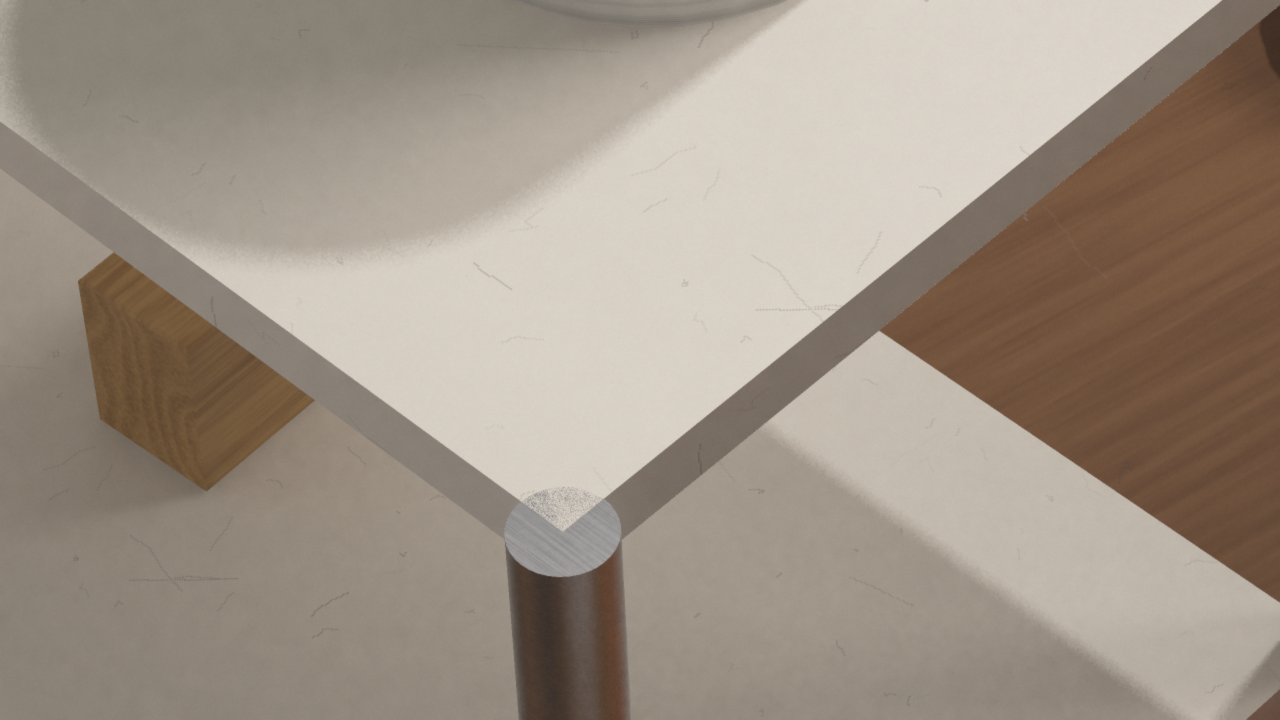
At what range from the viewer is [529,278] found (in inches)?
33.45

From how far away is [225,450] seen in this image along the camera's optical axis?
3.589 feet

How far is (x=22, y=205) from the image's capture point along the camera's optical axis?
115.1 centimetres

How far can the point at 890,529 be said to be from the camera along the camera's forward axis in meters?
1.085

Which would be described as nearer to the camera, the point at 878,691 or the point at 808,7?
the point at 808,7

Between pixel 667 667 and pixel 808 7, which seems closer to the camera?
pixel 808 7

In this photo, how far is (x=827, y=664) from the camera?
1063 millimetres

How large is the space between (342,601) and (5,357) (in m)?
0.097

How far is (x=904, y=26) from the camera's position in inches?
34.79

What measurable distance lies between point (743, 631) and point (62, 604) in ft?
0.438

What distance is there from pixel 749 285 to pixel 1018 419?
0.280 m

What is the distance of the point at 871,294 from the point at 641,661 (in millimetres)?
229

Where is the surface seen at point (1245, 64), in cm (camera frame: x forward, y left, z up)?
(118.4, -13.0, 6.3)

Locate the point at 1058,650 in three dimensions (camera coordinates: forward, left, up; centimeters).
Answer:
(106.3, -8.1, -5.6)

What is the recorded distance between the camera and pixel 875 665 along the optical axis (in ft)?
3.485

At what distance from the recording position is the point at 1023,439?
1.099 m

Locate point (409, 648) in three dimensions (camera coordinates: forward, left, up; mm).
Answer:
(1069, 45, -56)

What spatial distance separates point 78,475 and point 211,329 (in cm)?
5.2

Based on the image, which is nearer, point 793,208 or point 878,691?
point 793,208

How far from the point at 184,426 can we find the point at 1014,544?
165 mm

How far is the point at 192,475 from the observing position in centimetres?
109.6
